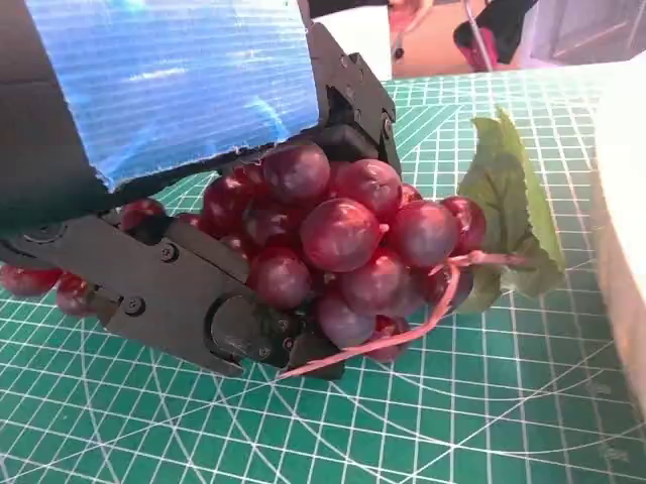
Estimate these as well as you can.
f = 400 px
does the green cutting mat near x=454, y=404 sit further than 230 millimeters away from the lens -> Nope.
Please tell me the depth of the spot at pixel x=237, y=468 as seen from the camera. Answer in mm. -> I'd estimate 114 millimeters.
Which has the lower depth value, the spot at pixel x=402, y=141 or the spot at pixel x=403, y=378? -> The spot at pixel x=403, y=378 is in front.
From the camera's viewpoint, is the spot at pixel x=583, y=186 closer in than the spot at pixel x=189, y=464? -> Nope.
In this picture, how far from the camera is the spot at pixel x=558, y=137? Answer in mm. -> I'd say 197 millimeters.
